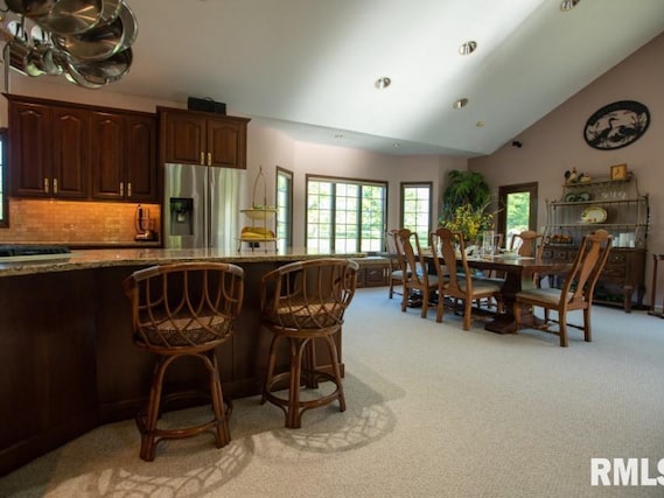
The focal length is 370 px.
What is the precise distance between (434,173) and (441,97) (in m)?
2.09

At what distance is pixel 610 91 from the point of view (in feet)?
18.2

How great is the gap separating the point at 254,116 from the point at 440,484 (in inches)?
182

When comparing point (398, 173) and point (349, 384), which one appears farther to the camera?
point (398, 173)

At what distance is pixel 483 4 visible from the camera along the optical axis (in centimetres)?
397

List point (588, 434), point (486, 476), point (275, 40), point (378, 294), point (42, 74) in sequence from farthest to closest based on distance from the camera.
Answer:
point (378, 294) → point (275, 40) → point (42, 74) → point (588, 434) → point (486, 476)

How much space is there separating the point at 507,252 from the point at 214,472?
4389 millimetres

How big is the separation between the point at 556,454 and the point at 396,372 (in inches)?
45.6

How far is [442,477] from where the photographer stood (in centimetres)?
157

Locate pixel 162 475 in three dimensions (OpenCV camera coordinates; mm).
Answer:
(-711, 952, 1566)

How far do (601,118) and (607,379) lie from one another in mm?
4761

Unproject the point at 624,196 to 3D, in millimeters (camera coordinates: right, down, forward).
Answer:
(4314, -773, 5399)

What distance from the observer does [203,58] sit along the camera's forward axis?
3.91 meters

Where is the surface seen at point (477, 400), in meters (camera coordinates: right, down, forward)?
(0.91, 0.94, 2.29)

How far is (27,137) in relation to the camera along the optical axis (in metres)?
3.71

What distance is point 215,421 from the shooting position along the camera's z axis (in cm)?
175

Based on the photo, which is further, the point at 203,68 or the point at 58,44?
the point at 203,68

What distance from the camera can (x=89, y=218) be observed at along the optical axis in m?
4.19

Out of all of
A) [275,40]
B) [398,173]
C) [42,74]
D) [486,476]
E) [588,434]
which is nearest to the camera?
[486,476]

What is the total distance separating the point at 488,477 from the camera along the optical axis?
1568mm

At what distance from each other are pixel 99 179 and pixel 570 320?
18.2ft

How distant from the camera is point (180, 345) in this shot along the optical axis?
161 cm

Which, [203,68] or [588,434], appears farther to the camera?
[203,68]
